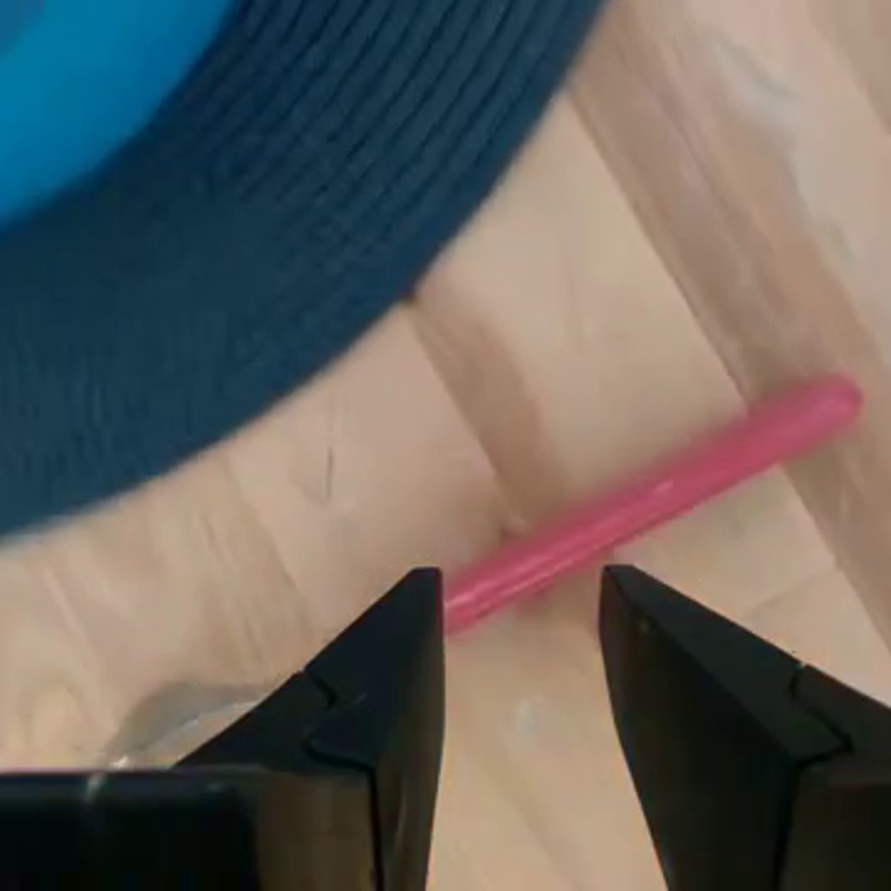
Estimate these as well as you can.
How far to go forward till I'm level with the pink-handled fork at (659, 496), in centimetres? Approx. 3.6 centimeters.
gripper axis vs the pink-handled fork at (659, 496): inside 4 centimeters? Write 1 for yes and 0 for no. 1
